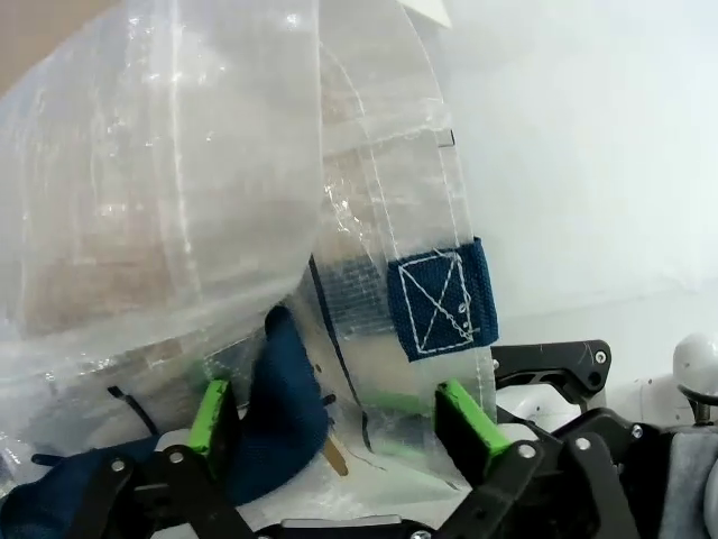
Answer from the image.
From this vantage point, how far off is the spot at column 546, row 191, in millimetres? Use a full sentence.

The distance from the camera to the spot at column 546, row 191 is 1284 millimetres.

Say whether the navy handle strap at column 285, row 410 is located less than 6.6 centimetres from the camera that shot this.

no

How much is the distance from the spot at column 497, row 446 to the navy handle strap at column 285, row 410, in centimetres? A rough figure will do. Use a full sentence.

The distance separating the spot at column 497, row 446 and the navy handle strap at column 285, row 410 is roughly 7 centimetres.

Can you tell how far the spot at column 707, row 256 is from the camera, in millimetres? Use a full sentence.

The z-distance from the camera to the spot at column 707, row 256 is 1086 millimetres.

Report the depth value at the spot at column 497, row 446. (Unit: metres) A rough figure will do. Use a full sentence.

The spot at column 497, row 446 lies at roughly 0.10 metres from the camera.

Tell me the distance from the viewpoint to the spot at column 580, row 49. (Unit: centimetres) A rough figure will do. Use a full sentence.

The range from the camera to the spot at column 580, row 49 is 102 centimetres.

